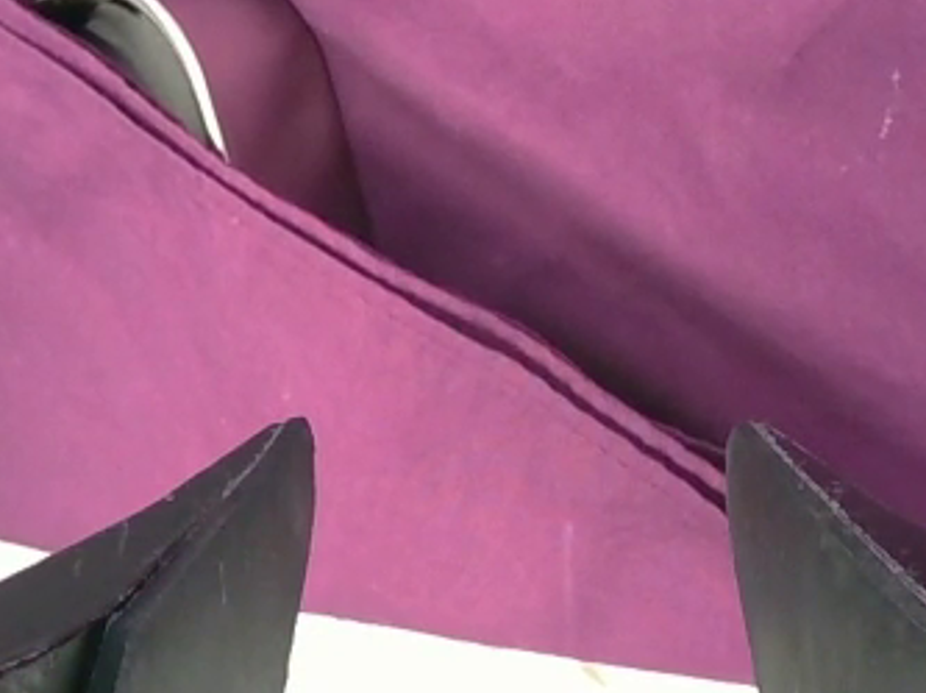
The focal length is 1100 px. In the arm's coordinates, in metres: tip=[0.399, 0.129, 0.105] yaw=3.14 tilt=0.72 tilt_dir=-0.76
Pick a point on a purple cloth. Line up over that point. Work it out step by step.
Purple cloth: pixel (855, 34)
Going straight down, the gripper lands at: (774, 251)
Offset right in the image ≈ 0.012 m
Offset up in the image ≈ 0.044 m
Image right, in the arm's axes = (cos(yaw), sin(yaw)) = (cos(3.14), sin(3.14)) = (-1.000, 0.002)
Image up, in the arm's axes = (-sin(yaw), cos(yaw)) = (-0.002, -1.000)
Move = offset right × image right + offset up × image up = 0.012 × (-1.000, 0.002) + 0.044 × (-0.002, -1.000) = (-0.012, -0.044) m
Target = tip + move = (0.399, 0.129) + (-0.012, -0.044) = (0.387, 0.085) m
Distance to move = √((-0.012)² + (-0.044)²) = 0.046 m
Lined up to begin with (within 0.02 m)? 0.046 ≥ 0.02, so no
